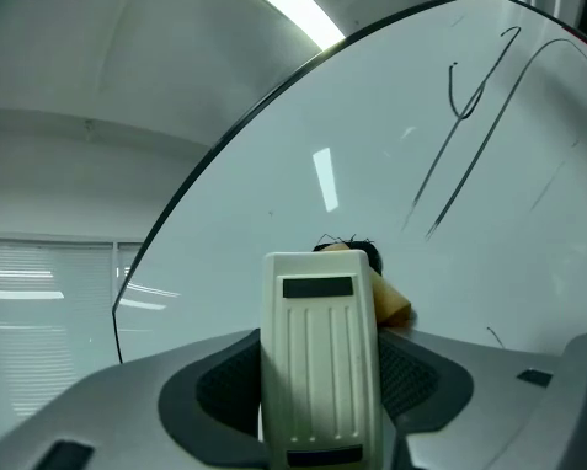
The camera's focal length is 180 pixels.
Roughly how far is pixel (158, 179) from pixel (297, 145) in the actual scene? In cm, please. roughly 183.0 centimeters
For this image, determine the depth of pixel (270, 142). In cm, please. roughly 19.0 centimeters
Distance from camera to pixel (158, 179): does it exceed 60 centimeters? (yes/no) yes
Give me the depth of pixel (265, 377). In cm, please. roughly 6.6 centimeters
